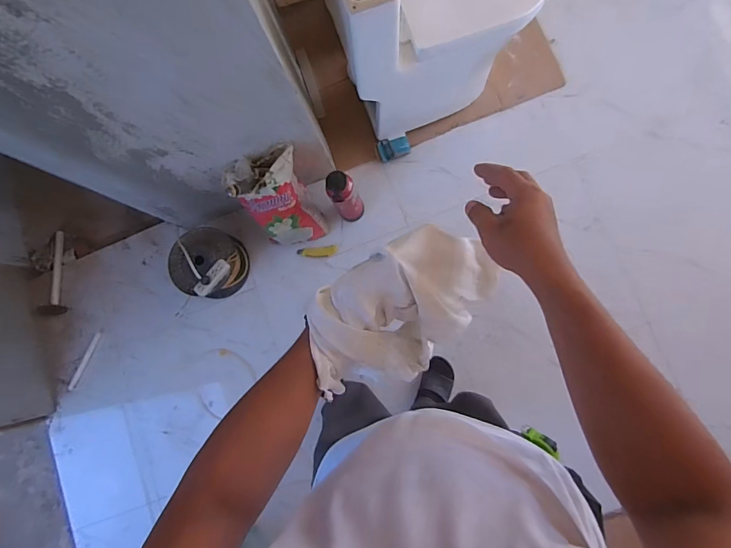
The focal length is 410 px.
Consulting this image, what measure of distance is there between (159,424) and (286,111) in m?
1.40

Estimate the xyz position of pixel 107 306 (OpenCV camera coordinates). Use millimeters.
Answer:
(-1108, 140, 1752)

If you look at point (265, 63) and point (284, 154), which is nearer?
point (265, 63)

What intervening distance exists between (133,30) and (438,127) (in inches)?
43.44

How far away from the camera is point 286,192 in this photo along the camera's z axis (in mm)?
1293

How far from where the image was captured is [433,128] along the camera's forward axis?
161.1 cm

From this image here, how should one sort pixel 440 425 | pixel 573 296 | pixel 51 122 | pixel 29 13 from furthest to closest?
pixel 51 122 > pixel 29 13 > pixel 440 425 > pixel 573 296

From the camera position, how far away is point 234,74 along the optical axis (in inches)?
37.56

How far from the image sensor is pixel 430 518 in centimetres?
29.6

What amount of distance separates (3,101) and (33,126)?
92 mm

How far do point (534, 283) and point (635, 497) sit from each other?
0.673 feet

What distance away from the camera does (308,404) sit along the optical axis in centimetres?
47.2

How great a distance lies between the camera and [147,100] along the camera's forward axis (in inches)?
37.11

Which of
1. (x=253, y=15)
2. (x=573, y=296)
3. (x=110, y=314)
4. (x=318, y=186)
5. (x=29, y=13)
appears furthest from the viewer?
(x=110, y=314)

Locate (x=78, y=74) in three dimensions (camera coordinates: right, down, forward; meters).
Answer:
(-0.558, -0.388, 0.809)

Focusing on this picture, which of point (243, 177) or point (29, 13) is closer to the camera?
point (29, 13)

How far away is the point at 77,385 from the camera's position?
1.77 metres

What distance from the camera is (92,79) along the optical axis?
0.83 meters

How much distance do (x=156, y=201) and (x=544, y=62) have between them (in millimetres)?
1481

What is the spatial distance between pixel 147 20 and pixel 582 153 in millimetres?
1412

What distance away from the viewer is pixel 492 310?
1433 mm

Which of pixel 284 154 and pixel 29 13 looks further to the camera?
pixel 284 154

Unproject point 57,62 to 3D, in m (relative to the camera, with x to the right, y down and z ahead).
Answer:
(-0.567, -0.390, 0.766)
